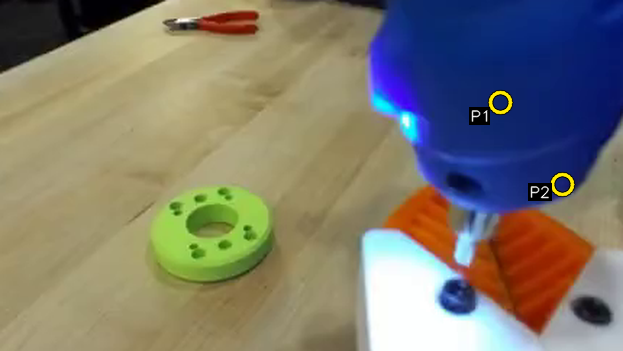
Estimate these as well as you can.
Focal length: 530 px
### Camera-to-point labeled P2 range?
About 0.095 m

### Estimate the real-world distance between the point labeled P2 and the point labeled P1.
About 0.025 m

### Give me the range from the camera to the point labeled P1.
About 0.082 m

